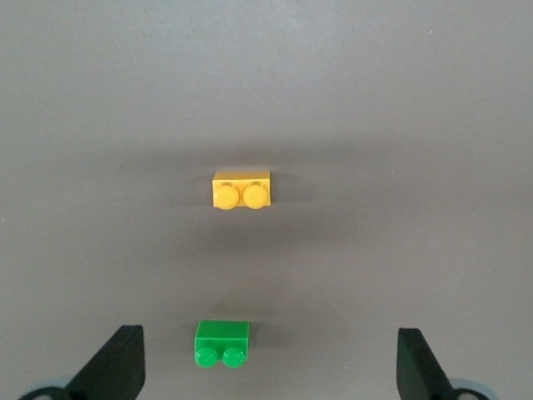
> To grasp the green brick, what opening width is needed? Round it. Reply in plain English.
I'd put it at 6 centimeters.
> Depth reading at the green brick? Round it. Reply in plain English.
Somewhere near 51 centimeters.
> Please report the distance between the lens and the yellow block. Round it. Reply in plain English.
It's roughly 47 centimeters from the lens.
